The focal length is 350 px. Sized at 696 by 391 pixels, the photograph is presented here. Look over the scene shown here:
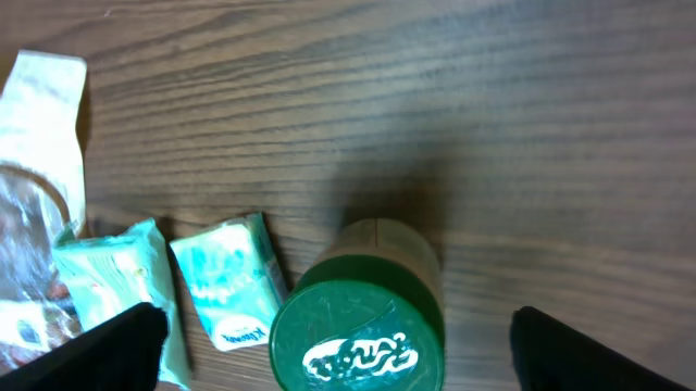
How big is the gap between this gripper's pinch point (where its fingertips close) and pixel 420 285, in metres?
0.047

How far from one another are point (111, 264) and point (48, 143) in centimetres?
8.9

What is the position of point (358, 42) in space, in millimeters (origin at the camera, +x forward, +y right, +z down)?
(185, 7, -80)

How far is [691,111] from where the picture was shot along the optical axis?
159 millimetres

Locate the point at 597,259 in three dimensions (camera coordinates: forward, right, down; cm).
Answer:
(17.9, 13.0, 3.4)

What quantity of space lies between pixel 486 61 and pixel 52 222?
0.288 metres

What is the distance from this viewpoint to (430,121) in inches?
7.27

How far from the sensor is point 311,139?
0.201m

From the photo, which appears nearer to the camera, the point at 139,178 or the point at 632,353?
the point at 632,353

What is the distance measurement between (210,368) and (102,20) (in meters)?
0.241

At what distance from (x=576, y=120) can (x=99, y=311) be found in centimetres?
30.4

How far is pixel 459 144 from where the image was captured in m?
0.184

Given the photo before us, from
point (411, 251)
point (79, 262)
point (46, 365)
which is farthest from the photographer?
point (79, 262)

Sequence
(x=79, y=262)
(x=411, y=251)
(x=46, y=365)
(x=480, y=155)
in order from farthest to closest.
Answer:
(x=79, y=262), (x=480, y=155), (x=411, y=251), (x=46, y=365)

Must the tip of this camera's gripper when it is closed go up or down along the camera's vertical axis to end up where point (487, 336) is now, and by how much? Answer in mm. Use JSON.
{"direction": "down", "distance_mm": 46}

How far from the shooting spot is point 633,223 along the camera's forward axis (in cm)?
17.3

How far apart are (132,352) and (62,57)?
0.229 metres

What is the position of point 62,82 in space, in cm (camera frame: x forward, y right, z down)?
(21.9, -17.7, -7.0)

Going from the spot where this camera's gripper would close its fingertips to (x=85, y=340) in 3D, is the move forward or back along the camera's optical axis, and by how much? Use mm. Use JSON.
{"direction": "back", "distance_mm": 24}

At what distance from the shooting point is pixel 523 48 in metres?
0.169

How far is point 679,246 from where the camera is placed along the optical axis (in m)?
0.170

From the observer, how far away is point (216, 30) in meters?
0.201

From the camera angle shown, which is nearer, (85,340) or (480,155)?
(85,340)

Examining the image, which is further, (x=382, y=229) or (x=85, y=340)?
(x=382, y=229)

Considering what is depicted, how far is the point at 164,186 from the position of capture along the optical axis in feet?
0.750

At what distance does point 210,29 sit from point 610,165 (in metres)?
0.224

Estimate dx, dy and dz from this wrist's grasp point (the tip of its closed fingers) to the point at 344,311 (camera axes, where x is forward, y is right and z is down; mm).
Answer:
(28, 0, 6)
